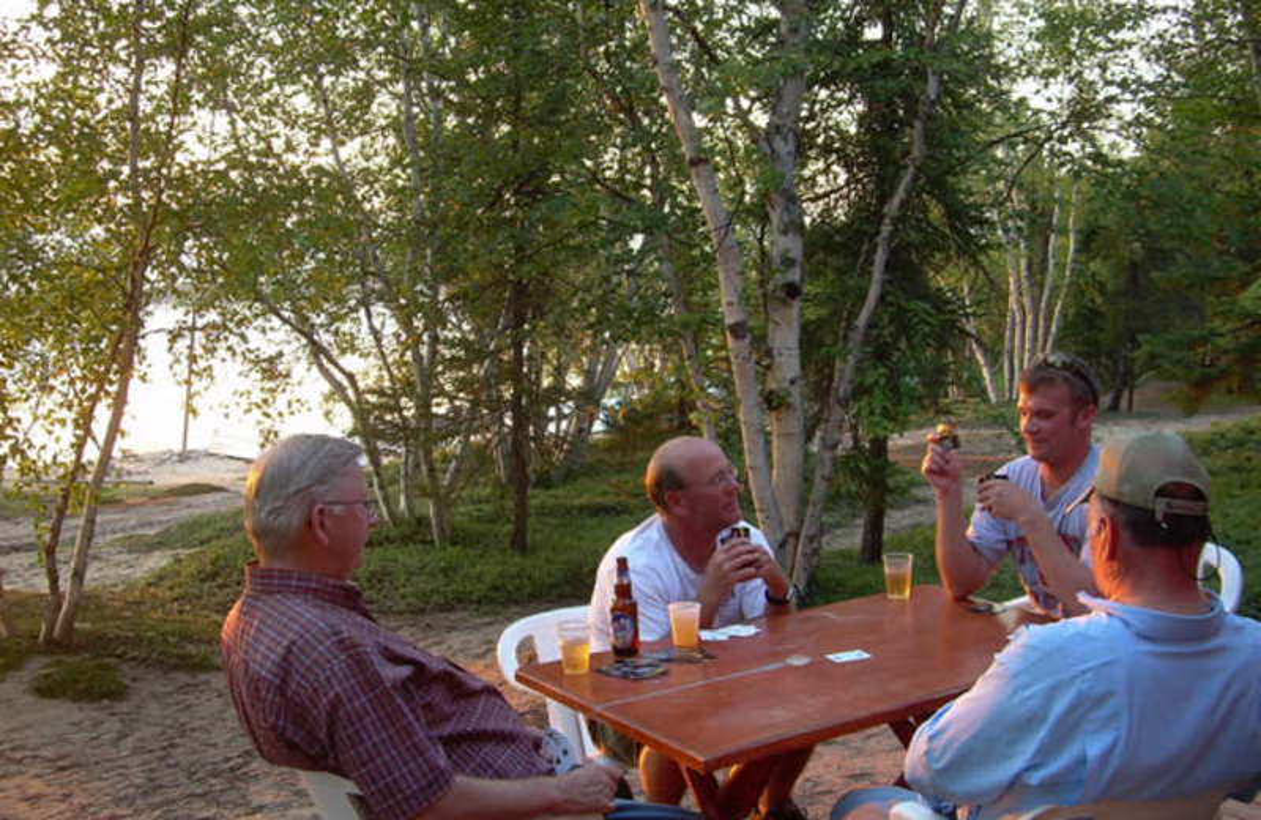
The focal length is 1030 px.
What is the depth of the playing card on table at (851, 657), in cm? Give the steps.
Edge pixels: (827, 659), (870, 653)
Actual size ≈ 13.5 cm
Apparent size = √((870 − 827)² + (659 − 653)²) = 43 px
Depth = focal length × actual size / apparent size = 1030 × 13.5 / 43 = 323.4 cm
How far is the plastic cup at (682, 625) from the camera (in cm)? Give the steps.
Edge pixels: (684, 601), (684, 649)
Actual size ≈ 15.8 cm
Apparent size = 649 − 601 = 48 px
Depth = focal length × actual size / apparent size = 1030 × 15.8 / 48 = 339.0 cm
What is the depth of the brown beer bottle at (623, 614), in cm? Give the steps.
Edge pixels: (622, 556), (626, 658)
Actual size ≈ 33.0 cm
Apparent size = √((626 − 622)² + (658 − 556)²) = 102 px
Depth = focal length × actual size / apparent size = 1030 × 33.0 / 102 = 333.2 cm
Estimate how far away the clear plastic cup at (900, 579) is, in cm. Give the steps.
Edge pixels: (898, 551), (898, 600)
Actual size ≈ 19.3 cm
Apparent size = 600 − 551 = 49 px
Depth = focal length × actual size / apparent size = 1030 × 19.3 / 49 = 405.7 cm
